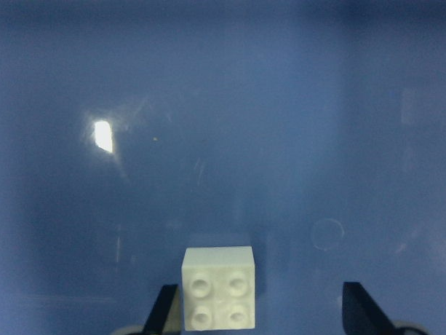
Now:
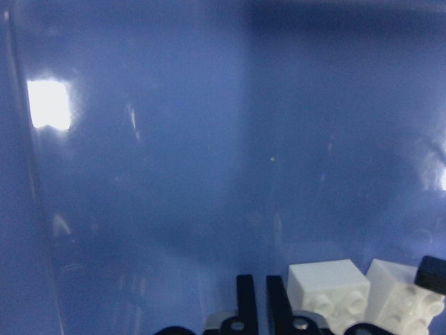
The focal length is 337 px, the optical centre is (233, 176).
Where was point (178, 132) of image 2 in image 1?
[66, 114]
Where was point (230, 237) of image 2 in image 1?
[124, 216]
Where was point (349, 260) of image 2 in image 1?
[250, 247]
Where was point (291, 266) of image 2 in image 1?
[187, 249]
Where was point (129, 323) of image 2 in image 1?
[37, 298]
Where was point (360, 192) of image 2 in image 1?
[253, 174]
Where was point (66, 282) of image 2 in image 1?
out of view
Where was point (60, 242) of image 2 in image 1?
out of view
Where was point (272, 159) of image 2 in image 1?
[155, 139]
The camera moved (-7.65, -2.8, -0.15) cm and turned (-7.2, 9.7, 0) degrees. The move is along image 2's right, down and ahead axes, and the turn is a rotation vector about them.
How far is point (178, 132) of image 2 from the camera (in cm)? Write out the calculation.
Same point in image 1: (66, 114)
Lens distortion: small
With the camera's turn undone = (66, 114) rotated by (7.2, -9.7, 0) degrees = (-20, 59)
Parallax in x = -20 − 178 = -198 px
Pixels from centre = -20 − 233 = -253 px
Depth = (focal length × move right − pixels from centre × move ahead) / parallax = (337 × (-7.65) − (-253) × (-0.15)) / (-198) = (-2578.05 − 37.95) / (-198) = -2616 / (-198) = 13.2 cm
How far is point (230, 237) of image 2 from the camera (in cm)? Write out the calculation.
Same point in image 1: (124, 216)
Lens distortion: small
With the camera's turn undone = (124, 216) rotated by (7.2, -9.7, 0) degrees = (58, 175)
Parallax in x = 58 − 230 = -172 px
Pixels from centre = 58 − 233 = -175 px
Depth = (focal length × move right − pixels from centre × move ahead) / parallax = (337 × (-7.65) − (-175) × (-0.15)) / (-172) = (-2578.05 − 26.25) / (-172) = -2604.3 / (-172) = 15.1 cm
